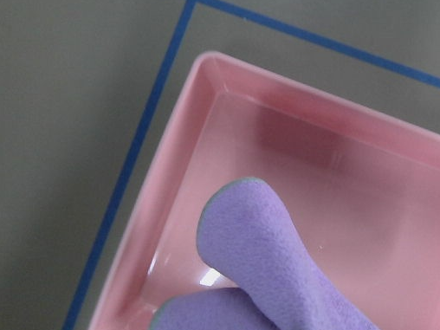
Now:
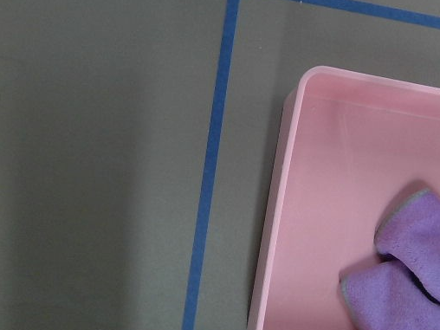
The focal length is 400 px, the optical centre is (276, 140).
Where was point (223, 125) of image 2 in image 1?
[159, 106]
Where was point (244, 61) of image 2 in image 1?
[188, 58]
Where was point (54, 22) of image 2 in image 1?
[43, 1]
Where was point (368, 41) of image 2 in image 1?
[298, 60]
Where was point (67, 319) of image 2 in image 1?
out of view
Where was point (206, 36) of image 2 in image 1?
[160, 32]
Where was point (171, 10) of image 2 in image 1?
[136, 8]
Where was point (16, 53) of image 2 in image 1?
[8, 19]
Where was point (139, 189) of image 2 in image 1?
[76, 146]
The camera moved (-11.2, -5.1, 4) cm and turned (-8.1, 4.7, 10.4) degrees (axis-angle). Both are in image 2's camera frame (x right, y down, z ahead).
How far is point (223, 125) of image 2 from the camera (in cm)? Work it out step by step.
Same point in image 1: (159, 106)
Lens distortion: small
With the camera's turn undone = (159, 106) rotated by (8.1, -4.7, -10.4) degrees = (110, 72)
Shift in x = 110 - 223 = -113 px
Pixels from centre = 110 - 276 = -166 px
Depth = (focal length * move right - pixels from centre * move ahead) / shift = (400 * (-11.2) - (-166) * 4) / (-113) = (-4480 - (-664)) / (-113) = -3816 / (-113) = 33.8 cm
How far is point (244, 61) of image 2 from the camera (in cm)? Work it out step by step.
Same point in image 1: (188, 58)
Lens distortion: small
With the camera's turn undone = (188, 58) rotated by (8.1, -4.7, -10.4) degrees = (129, 16)
Shift in x = 129 - 244 = -115 px
Pixels from centre = 129 - 276 = -147 px
Depth = (focal length * move right - pixels from centre * move ahead) / shift = (400 * (-11.2) - (-147) * 4) / (-115) = (-4480 - (-588)) / (-115) = -3892 / (-115) = 33.8 cm
